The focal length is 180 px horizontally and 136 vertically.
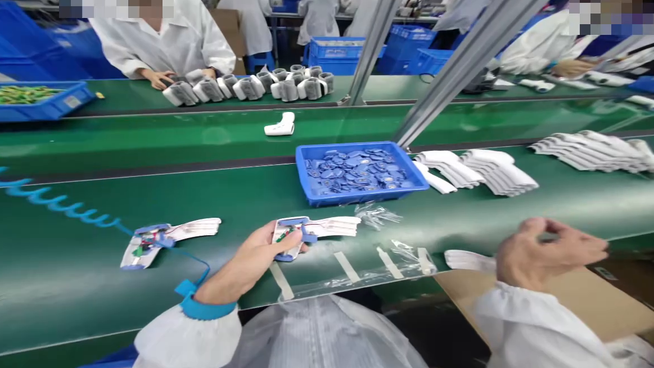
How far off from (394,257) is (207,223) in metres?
0.359

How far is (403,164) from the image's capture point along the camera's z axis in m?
0.421

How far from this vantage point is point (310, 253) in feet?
1.079

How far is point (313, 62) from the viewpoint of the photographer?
1.543 m

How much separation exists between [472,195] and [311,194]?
406mm

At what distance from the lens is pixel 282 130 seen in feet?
1.659

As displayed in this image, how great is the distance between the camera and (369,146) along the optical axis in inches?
17.47

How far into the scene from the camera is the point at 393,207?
0.412 meters

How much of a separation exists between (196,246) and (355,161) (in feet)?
1.318

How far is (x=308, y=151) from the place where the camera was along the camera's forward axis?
0.419 metres

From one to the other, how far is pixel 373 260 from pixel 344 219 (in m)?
0.120

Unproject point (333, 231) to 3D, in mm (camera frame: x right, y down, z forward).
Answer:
(9, 106, 299)

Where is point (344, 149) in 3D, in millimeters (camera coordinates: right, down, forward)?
(39, -112, 433)

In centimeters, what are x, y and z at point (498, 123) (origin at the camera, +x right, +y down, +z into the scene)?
(148.5, -70.5, 174.3)

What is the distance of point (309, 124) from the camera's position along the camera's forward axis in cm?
81.3

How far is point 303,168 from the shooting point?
0.358m
